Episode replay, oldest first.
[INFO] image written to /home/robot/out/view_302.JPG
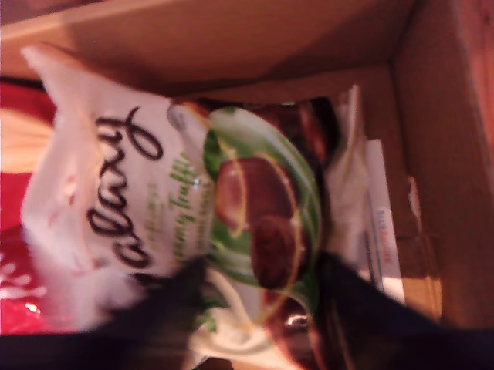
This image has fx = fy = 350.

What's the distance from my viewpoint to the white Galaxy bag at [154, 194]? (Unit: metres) About 0.112 m.
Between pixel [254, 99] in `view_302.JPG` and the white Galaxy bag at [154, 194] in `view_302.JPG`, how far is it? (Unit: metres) I get 0.075 m.
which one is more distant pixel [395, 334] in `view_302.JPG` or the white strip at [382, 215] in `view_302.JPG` That's the white strip at [382, 215] in `view_302.JPG`.
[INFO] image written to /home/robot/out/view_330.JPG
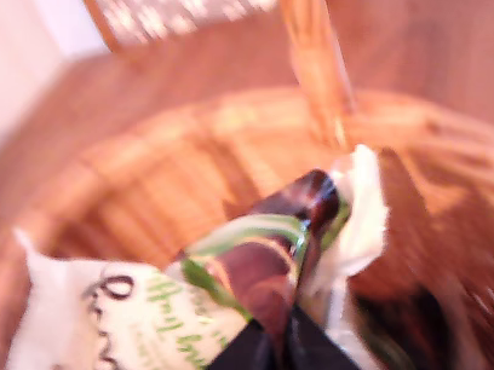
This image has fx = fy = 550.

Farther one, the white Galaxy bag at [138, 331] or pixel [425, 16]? Pixel [425, 16], by depth.
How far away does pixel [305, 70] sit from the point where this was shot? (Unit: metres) Pixel [305, 70] sits about 0.183 m away.
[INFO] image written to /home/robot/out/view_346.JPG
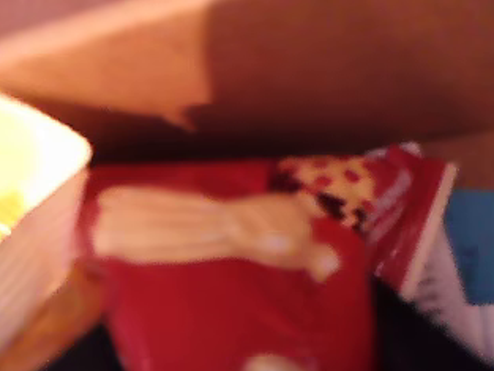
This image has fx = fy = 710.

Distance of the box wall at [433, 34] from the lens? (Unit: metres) I'd estimate 0.110 m.
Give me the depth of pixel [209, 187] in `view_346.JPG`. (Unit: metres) 0.109 m.
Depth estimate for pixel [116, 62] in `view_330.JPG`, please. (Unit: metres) Close to 0.657 m.
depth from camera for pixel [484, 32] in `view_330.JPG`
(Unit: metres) About 0.391 m.
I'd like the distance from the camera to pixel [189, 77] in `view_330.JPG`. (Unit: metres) Pixel [189, 77] in `view_330.JPG` sits about 0.545 m away.
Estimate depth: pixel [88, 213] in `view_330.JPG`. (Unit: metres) The camera is 0.243 m from pixel [88, 213] in `view_330.JPG`.
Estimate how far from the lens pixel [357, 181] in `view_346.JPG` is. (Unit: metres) 0.116 m from the camera.
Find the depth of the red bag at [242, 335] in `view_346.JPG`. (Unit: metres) I'd estimate 0.088 m.
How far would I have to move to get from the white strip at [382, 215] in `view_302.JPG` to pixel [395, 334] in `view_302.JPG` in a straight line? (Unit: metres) Estimated: 0.070 m.
